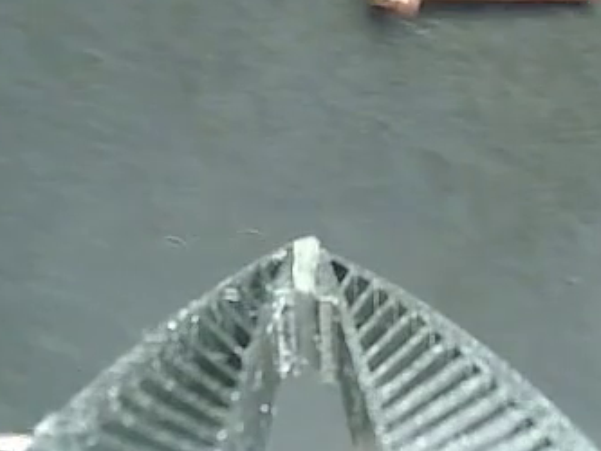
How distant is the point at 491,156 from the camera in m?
0.250

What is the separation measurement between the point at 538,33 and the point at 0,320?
18.1cm

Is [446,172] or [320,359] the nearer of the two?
[320,359]

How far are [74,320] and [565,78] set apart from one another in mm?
166

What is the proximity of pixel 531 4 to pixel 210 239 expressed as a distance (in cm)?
12.0

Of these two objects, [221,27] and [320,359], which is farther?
[221,27]

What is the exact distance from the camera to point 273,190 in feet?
0.814

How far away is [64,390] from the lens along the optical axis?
26.2cm

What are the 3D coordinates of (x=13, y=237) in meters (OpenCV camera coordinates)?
(-0.082, 0.003, 0.248)

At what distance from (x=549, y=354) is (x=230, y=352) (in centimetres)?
18.9

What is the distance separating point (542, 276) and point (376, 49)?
9.3 centimetres

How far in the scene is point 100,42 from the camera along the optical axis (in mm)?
234

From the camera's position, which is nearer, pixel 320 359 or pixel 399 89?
pixel 320 359

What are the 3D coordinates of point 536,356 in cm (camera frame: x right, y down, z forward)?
(7.9, 4.4, 27.2)

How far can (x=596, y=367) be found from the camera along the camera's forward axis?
0.903 ft

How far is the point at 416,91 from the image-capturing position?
0.242 meters

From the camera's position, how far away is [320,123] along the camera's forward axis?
0.243 m

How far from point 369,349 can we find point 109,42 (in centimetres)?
15.5

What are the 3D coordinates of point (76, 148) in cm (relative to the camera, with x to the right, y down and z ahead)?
(-6.4, -2.2, 24.2)

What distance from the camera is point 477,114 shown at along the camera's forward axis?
0.246 metres

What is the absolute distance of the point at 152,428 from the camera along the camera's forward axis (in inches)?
3.76
